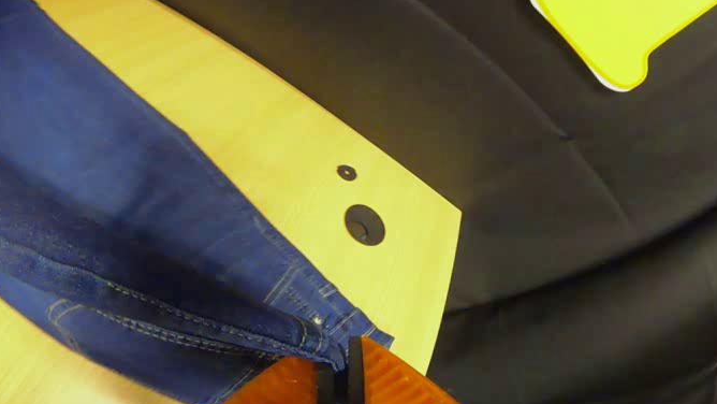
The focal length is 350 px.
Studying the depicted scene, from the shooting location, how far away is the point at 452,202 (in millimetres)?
480

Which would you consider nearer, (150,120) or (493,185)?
(150,120)

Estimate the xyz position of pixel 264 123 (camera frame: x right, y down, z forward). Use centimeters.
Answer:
(-10.6, -10.1, 36.9)

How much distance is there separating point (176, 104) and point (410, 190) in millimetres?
311

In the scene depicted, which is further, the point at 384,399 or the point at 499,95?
the point at 499,95

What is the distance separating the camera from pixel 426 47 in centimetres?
28.7

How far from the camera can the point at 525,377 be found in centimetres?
42.1

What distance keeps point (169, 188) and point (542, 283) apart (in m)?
0.559

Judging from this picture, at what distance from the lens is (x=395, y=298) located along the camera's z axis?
339 mm

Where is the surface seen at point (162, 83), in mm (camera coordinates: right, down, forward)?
(-214, -146, 311)

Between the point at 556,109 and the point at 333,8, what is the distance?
24.3cm

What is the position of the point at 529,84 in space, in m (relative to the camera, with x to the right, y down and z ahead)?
(0.161, -0.121, 0.274)

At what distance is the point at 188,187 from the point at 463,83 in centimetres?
27.4

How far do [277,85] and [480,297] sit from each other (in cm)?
54.5

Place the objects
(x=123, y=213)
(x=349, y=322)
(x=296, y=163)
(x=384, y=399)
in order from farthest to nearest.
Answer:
(x=296, y=163), (x=349, y=322), (x=123, y=213), (x=384, y=399)

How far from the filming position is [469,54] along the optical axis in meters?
0.275

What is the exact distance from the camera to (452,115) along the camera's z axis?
34.8 cm

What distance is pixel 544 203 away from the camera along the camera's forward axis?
39.4cm

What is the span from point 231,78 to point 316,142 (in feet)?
0.458

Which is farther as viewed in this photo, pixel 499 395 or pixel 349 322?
pixel 499 395

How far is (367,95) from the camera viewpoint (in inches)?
14.79

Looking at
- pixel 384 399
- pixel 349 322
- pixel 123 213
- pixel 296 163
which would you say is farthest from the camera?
pixel 296 163

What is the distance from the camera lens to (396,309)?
33.2cm
